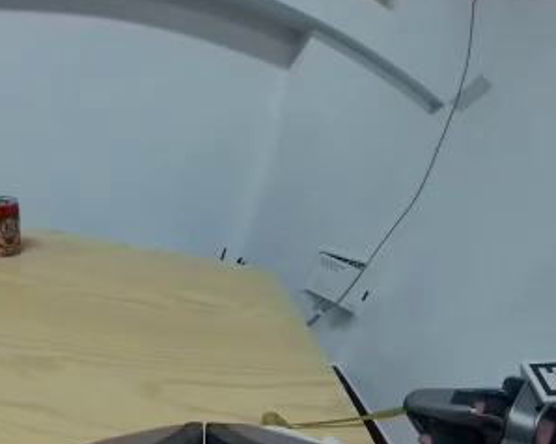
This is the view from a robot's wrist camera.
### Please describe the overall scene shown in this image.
The image shows a light wooden tabletop in front of plain pale walls, with a can standing near the left edge. A dark cable hangs down the wall on the right, and parts of a gripper or similar device appear along the bottom of the view.

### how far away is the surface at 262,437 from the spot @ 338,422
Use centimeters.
24.8 cm.

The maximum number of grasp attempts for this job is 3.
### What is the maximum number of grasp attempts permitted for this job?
3 attempts.

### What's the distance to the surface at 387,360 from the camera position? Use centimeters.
124.0 cm.

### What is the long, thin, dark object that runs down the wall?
A cable.

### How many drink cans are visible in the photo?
There is one drink can visible.

